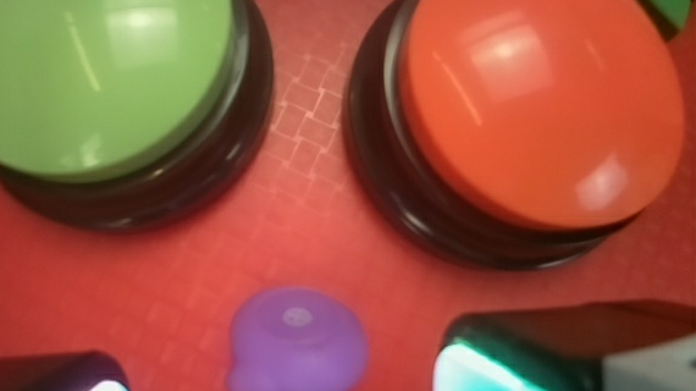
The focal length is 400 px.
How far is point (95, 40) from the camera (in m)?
0.084
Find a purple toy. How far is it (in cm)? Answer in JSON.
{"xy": [298, 356], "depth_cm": 8.2}
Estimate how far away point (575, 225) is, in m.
0.080
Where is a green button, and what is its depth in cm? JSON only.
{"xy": [90, 56], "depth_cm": 8.4}
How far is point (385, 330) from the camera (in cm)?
10.8
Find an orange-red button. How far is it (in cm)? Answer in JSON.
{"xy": [543, 82], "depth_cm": 8.2}
